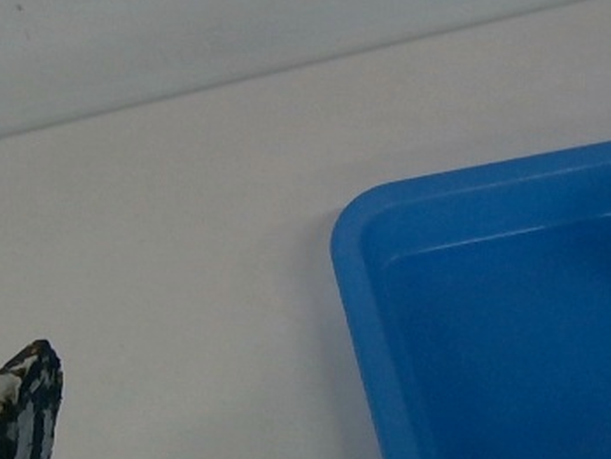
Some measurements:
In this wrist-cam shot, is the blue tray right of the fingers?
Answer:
yes
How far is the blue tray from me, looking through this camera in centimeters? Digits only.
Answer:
32.5
